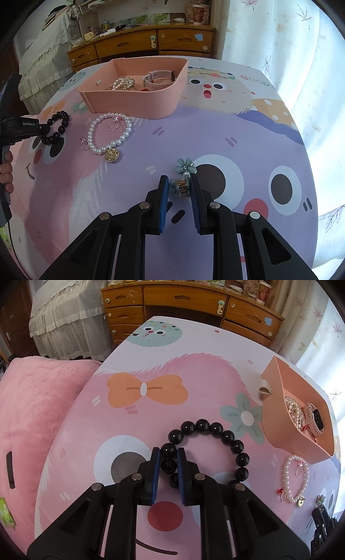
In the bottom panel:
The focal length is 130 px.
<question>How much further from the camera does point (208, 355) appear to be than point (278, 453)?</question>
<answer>Looks like 76 millimeters.</answer>
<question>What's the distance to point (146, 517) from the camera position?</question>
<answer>99 millimeters.</answer>
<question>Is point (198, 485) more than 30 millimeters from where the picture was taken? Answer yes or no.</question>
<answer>Yes.</answer>
